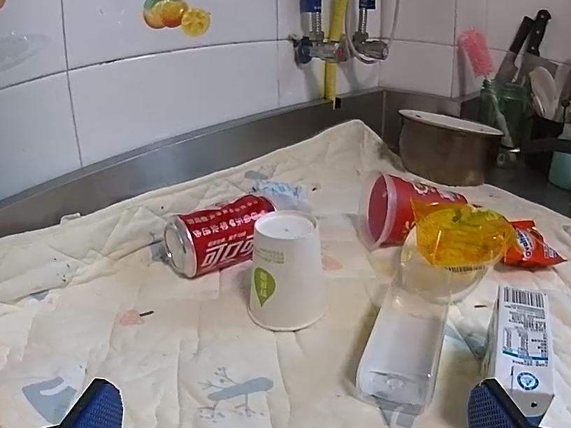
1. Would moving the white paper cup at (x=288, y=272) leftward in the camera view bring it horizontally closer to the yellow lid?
No
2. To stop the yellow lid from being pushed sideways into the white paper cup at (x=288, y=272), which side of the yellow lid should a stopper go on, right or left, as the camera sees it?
Left
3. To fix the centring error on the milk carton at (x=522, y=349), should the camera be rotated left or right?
Right
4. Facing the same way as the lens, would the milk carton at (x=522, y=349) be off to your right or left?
Right
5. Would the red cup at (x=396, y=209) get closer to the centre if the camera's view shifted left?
No
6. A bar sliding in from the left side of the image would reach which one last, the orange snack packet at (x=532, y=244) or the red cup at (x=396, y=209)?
The orange snack packet
